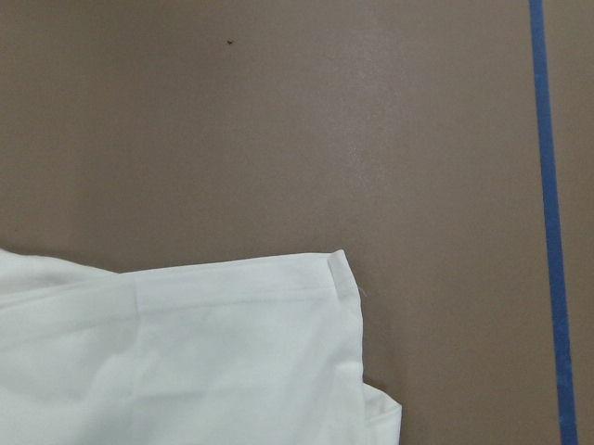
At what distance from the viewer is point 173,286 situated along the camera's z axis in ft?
0.809

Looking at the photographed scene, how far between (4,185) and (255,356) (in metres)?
0.180

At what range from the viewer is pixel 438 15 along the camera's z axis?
0.304 m

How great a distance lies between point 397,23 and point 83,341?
28.5 centimetres

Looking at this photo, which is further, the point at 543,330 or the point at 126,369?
the point at 543,330

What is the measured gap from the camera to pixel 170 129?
270 millimetres

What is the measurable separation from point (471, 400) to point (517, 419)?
2.8 cm

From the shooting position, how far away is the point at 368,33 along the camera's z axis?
29.7 centimetres

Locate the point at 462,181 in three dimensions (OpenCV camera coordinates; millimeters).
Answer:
(106, -26, 275)

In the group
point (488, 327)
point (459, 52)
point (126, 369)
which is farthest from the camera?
point (459, 52)

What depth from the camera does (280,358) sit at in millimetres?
241

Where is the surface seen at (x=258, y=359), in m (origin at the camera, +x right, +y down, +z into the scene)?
(-0.022, 0.077, 0.240)

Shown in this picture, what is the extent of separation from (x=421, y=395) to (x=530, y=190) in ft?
0.483

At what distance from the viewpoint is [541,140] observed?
0.286m

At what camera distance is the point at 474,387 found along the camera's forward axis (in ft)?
0.806

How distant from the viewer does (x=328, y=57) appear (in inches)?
11.42

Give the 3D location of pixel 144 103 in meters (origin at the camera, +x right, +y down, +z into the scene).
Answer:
(-0.098, -0.075, 0.273)

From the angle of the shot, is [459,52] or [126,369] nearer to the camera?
[126,369]

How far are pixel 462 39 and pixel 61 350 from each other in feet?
1.057

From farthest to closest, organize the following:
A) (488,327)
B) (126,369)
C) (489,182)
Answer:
(489,182)
(488,327)
(126,369)

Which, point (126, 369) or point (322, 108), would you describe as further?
point (322, 108)

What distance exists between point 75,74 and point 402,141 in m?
0.214

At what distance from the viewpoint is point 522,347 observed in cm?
25.3
